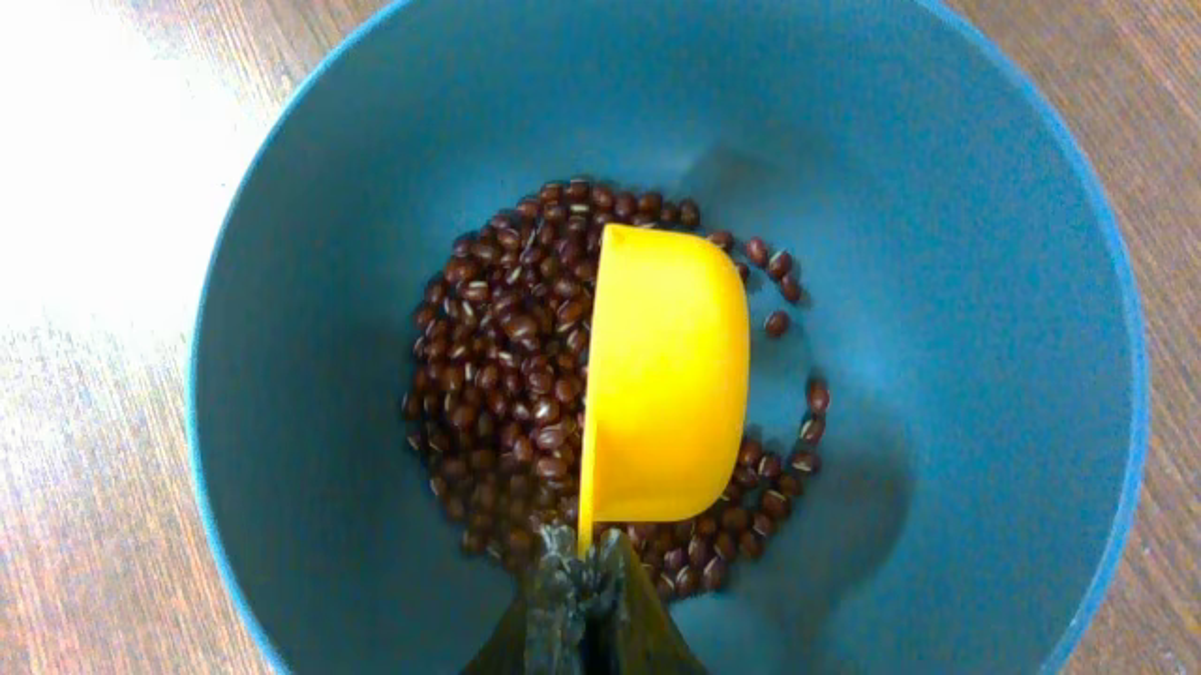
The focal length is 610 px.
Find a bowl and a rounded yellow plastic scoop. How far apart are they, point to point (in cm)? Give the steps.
Bowl: pixel (860, 141), depth ≈ 14.3 cm
Rounded yellow plastic scoop: pixel (668, 347), depth ≈ 10.5 cm
Offset in the image plane ≈ 6.9 cm
Depth offset = 14.3 - 10.5 = 3.8 cm
Total distance = sqrt(offset in the image plane^2 + depth offset^2) = sqrt(6.9^2 + 3.8^2) = 7.9 cm
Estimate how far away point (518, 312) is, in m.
0.17
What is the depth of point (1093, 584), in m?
0.10
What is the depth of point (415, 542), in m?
0.14
